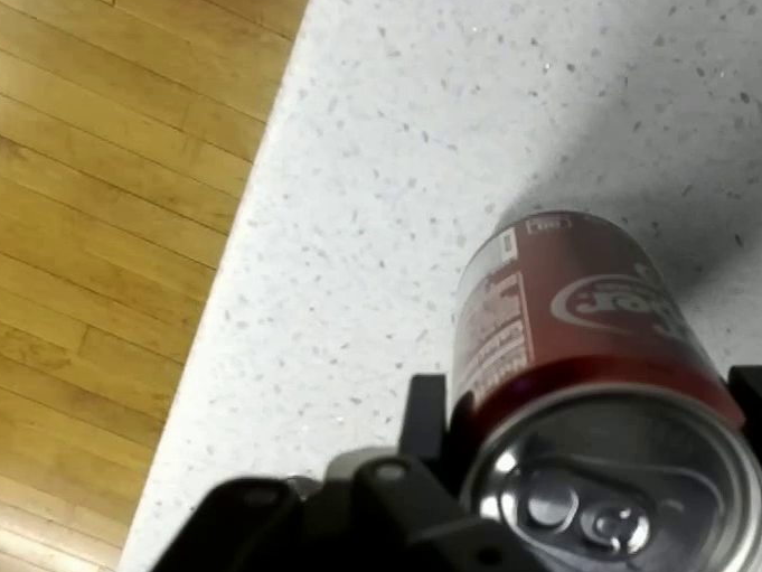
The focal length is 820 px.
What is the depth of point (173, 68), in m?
1.071
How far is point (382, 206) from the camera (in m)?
0.239
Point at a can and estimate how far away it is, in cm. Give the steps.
Position in the image: (596, 419)
Edges: (452, 429), (726, 387)
Apparent size = √((726 − 452)² + (429 − 387)²) = 277 px
Physical size ≈ 4.8 cm
Distance = focal length × physical size ÷ apparent size = 820 × 4.8 ÷ 277 = 14.2 cm
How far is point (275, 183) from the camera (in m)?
0.239
